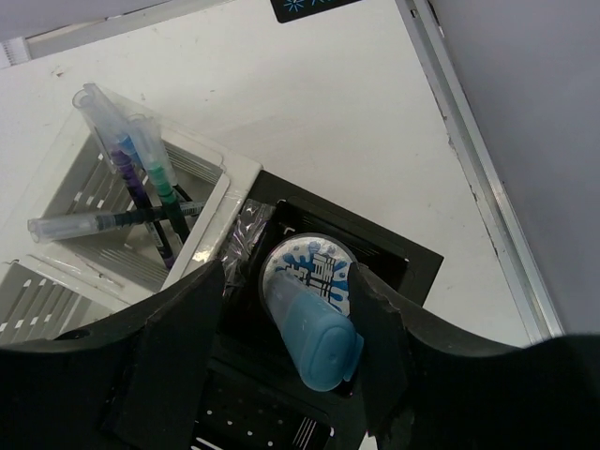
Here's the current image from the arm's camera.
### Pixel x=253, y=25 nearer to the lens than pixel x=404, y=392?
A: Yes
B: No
B

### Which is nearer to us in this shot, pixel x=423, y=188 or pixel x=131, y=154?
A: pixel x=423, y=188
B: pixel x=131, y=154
B

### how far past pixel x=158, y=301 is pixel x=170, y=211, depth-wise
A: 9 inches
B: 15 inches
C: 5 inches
C

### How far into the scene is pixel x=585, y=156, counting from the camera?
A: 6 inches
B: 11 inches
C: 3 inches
B

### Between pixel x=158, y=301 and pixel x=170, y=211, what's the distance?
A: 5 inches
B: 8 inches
A

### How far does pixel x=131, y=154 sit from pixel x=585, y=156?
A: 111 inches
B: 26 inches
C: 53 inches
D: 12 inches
D

